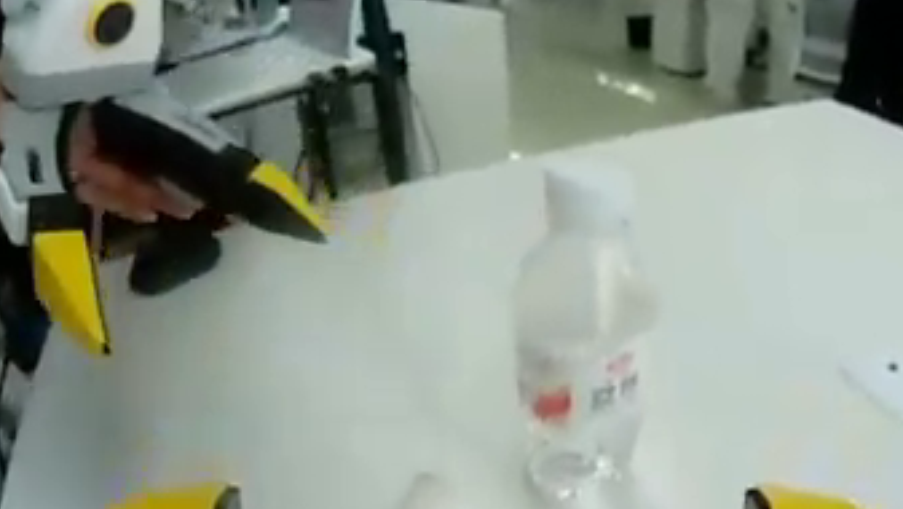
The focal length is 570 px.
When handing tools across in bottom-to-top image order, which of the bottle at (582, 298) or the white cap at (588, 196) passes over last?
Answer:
The white cap.
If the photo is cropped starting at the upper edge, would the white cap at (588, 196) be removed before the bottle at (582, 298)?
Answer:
Yes.
